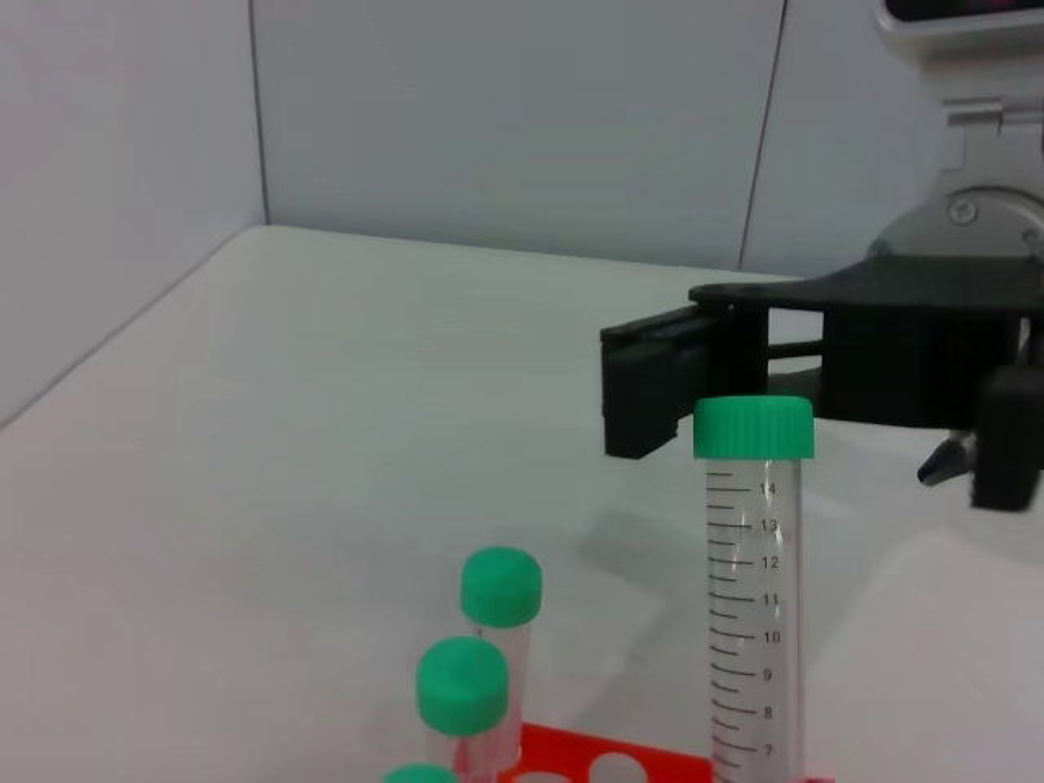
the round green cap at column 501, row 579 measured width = 20 mm
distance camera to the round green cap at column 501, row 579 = 253 mm
